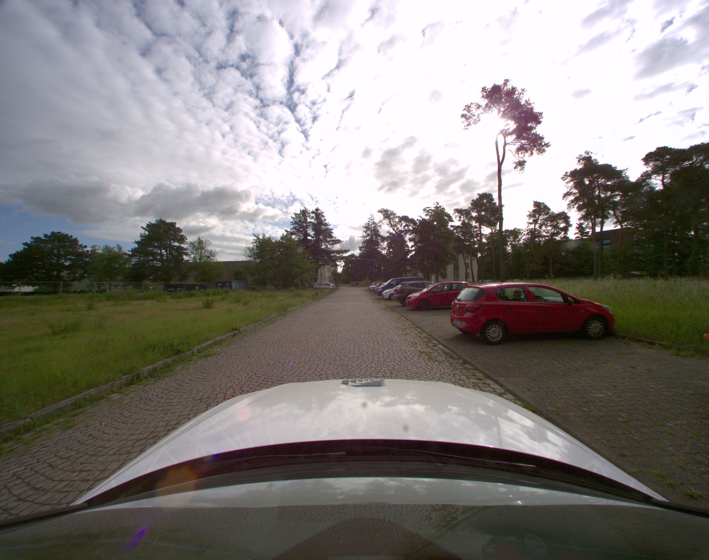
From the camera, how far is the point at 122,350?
5.21 metres

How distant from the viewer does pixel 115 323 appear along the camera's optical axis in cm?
1087

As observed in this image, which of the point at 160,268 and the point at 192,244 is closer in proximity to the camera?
the point at 160,268

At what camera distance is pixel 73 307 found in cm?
1792

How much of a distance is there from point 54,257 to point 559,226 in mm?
130382

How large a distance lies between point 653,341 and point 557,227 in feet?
235

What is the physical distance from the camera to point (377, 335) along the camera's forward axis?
750 cm

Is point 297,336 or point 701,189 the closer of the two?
point 297,336

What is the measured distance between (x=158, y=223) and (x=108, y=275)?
1898cm

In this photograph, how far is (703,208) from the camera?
3794 cm

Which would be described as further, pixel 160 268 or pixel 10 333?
pixel 160 268

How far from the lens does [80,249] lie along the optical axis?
74729 millimetres

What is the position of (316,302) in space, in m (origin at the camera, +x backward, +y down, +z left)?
(-21.23, 1.93, 3.43)

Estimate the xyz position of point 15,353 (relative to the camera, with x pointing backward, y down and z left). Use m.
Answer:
(-5.27, 1.47, 6.84)

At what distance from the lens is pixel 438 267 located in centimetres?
6277

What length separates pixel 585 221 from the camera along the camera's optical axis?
45.6m

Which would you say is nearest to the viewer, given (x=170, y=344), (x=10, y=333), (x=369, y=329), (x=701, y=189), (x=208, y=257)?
(x=170, y=344)

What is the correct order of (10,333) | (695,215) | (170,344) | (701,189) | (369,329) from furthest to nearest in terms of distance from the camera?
(695,215)
(701,189)
(10,333)
(369,329)
(170,344)

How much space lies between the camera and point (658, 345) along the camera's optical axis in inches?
223

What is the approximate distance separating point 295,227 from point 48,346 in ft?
209

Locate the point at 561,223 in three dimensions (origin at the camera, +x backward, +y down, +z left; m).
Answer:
(-68.44, -14.08, -52.17)

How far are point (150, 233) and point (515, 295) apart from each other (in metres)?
82.4

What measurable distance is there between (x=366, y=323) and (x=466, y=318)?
3.84m
